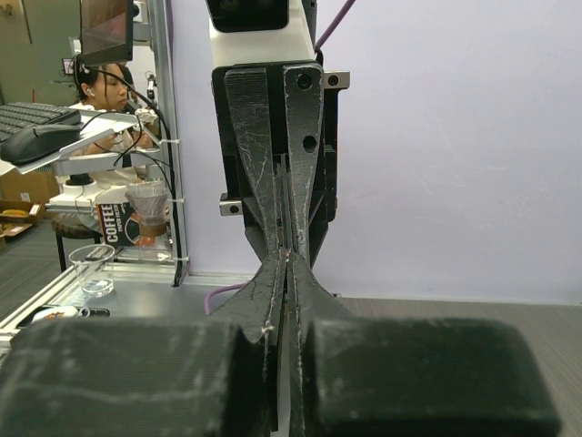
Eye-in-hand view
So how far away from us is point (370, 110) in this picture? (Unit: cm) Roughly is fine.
73 cm
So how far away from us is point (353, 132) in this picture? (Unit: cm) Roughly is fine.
75 cm
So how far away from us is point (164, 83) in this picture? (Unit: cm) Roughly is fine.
71 cm
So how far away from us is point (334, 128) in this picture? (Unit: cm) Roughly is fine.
22 cm
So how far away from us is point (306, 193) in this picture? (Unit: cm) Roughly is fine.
18 cm
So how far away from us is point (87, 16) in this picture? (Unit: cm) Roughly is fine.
82 cm
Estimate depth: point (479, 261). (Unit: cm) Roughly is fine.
84 cm
